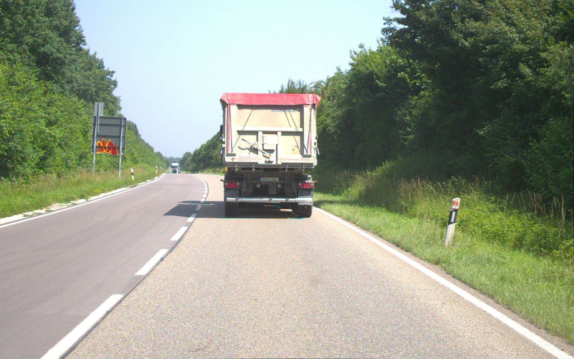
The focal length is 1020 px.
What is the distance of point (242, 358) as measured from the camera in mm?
8030

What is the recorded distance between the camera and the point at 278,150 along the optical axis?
26.6 meters

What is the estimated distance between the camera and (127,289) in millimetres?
12222

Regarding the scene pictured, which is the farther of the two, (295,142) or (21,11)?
(21,11)

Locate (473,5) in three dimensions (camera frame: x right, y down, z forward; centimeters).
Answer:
(587, -526, 3182)

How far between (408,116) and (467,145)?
25.0ft

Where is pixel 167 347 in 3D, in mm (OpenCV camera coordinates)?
(-971, 1404, 8447)

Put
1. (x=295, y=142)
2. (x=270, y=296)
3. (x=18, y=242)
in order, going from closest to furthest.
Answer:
(x=270, y=296) < (x=18, y=242) < (x=295, y=142)

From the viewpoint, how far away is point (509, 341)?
8.93 meters

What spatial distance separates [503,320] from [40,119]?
40.2 meters

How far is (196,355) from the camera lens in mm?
8116

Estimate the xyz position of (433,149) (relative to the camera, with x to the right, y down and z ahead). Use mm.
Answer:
(5965, -1059, 41126)

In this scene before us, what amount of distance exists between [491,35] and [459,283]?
1916 cm

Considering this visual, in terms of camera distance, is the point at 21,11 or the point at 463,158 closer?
the point at 463,158

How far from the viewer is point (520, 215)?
23856 millimetres

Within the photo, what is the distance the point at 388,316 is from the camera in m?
10.2

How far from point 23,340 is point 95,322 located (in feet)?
3.62

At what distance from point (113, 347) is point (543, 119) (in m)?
22.5

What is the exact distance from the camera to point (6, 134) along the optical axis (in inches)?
1578

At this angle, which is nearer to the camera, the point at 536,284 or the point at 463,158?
the point at 536,284

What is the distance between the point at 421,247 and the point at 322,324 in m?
8.13

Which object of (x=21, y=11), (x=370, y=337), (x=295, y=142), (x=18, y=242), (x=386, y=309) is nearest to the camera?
(x=370, y=337)

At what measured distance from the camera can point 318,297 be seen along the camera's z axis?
1161cm
